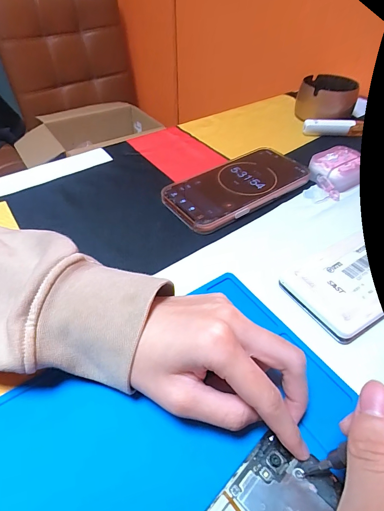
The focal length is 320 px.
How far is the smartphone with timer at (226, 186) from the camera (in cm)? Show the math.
Edge pixels: (174, 214), (301, 164)
Physical size ≈ 15.4 cm
Apparent size = √((301 − 174)² + (214 − 164)²) = 136 px
Distance from the camera = focal length × physical size ÷ apparent size = 320 × 15.4 ÷ 136 = 36.2 cm
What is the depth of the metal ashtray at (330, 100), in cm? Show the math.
Edge pixels: (296, 97), (358, 97)
Physical size ≈ 9.6 cm
Apparent size = 358 − 296 = 62 px
Distance from the camera = focal length × physical size ÷ apparent size = 320 × 9.6 ÷ 62 = 49.5 cm
